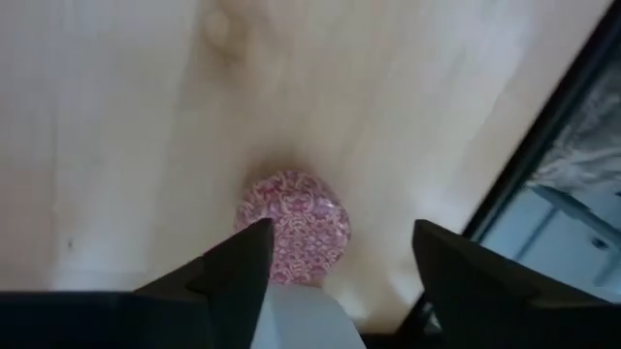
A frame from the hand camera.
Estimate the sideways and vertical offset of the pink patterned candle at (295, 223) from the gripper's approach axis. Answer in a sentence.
The in-plane displacement from the gripper axis to the pink patterned candle at (295, 223) amounts to 19 mm to the left and 21 mm down.
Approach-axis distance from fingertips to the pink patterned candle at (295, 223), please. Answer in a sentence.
The remaining forward travel before the fingers are even with the pink patterned candle at (295, 223) is 46 mm.
